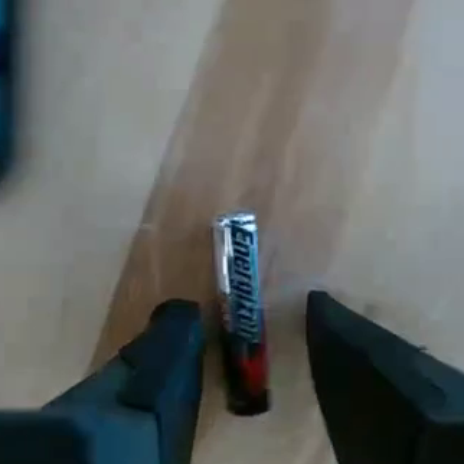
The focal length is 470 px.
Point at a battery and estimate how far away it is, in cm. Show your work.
Position in the image: (241, 313)
Opposite edges: (234, 212), (249, 415)
Size in pixels = √((249 - 234)² + (415 - 212)²) = 204 px
Actual size ≈ 4.1 cm
Distance = focal length · actual size / size in pixels = 470 · 4.1 / 204 = 9.4 cm
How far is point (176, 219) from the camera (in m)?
0.093
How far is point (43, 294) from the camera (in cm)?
9.2
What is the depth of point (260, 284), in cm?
9.5
